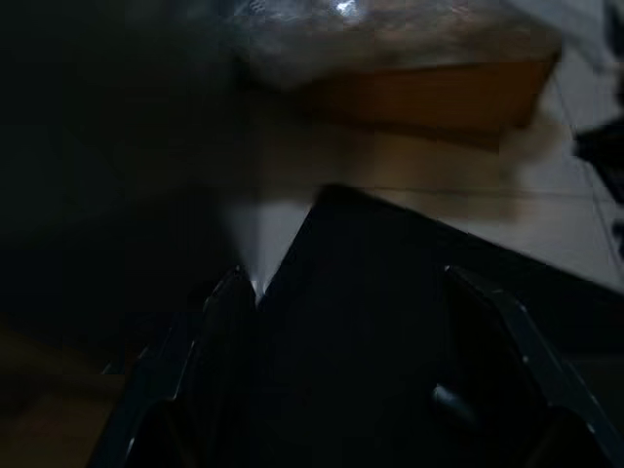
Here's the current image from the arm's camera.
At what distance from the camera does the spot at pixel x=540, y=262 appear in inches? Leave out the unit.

30.6

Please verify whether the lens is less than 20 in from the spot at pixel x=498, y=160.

No.

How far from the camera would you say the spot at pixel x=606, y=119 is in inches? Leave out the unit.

37.3

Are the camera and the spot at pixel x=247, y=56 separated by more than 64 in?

No.

